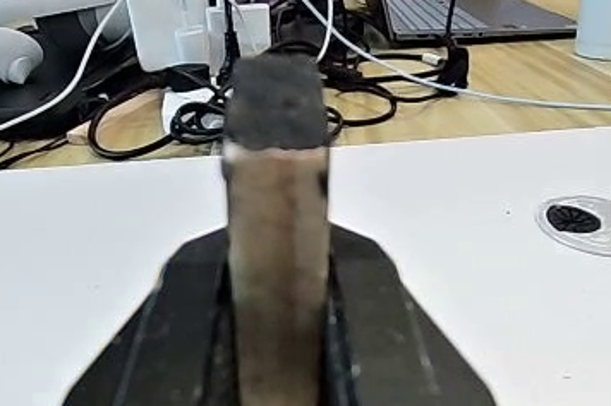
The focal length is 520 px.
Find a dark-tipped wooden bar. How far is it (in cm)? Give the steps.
Position in the image: (275, 191)
Opposite edges: (233, 318), (323, 319)
Apparent size = sqrt((323 - 233)**2 + (319 - 318)**2) = 90 px
Actual size ~ 1.2 cm
Distance from the camera = focal length * actual size / apparent size = 520 * 1.2 / 90 = 6.9 cm
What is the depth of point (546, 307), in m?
0.227
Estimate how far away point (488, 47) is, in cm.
63.9
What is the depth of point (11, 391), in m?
0.207
